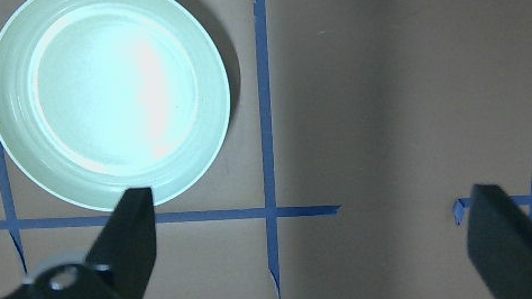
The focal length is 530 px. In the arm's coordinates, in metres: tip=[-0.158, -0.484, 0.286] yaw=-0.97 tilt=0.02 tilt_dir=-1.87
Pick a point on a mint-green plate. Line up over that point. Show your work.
Mint-green plate: at (108, 84)
Where the gripper would land: (290, 45)
Offset right in the image ≈ -0.154 m
Offset up in the image ≈ -0.030 m
Image right, in the arm's axes = (cos(yaw), sin(yaw)) = (cos(-0.97), sin(-0.97)) = (0.565, -0.825)
Image up, in the arm's axes = (-sin(yaw), cos(yaw)) = (0.825, 0.565)
Move = offset right × image right + offset up × image up = -0.154 × (0.565, -0.825) + (-0.030) × (0.825, 0.565) = (-0.112, 0.110) m
Target = tip + move = (-0.158, -0.484) + (-0.112, 0.110) = (-0.270, -0.374) m
Length of the move = √((-0.112)² + 0.110²) = 0.157 m
Lined up before the move (within 0.02 m)? 0.157 ≥ 0.02, so no
